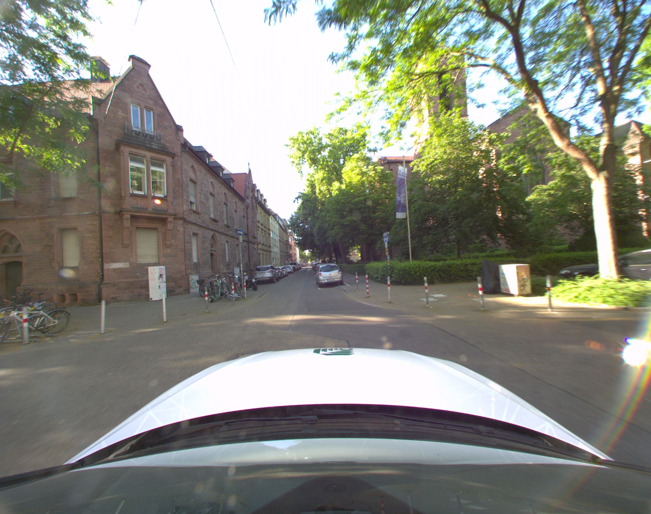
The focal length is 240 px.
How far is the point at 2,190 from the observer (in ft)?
42.2

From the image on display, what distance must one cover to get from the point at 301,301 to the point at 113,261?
406 inches

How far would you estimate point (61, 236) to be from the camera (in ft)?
41.3

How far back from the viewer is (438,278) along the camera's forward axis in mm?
12752

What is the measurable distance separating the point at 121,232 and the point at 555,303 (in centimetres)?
1868

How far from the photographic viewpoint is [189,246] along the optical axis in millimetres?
15884

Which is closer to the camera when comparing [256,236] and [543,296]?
[543,296]

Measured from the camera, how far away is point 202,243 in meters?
18.0

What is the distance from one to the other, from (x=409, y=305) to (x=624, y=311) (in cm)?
518

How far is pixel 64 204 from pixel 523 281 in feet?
69.3

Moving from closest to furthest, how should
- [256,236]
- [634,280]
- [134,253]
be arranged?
[634,280]
[134,253]
[256,236]

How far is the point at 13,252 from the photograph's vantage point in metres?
12.9

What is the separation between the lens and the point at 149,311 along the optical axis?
9856 millimetres

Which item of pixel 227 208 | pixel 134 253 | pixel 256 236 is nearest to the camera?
pixel 134 253

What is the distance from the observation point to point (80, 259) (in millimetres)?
12646

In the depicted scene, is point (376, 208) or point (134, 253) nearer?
point (134, 253)

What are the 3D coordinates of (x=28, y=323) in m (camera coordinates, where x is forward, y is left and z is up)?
(6.31, 7.81, -1.73)

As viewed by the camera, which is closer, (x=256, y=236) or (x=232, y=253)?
(x=232, y=253)

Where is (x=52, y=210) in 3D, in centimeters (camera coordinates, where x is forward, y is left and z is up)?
(1249, 1425, 230)

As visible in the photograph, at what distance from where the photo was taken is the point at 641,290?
6.94m

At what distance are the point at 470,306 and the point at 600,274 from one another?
15.1 feet

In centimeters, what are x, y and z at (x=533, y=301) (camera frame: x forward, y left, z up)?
(753, -629, -141)

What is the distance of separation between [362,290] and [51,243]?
1607 cm
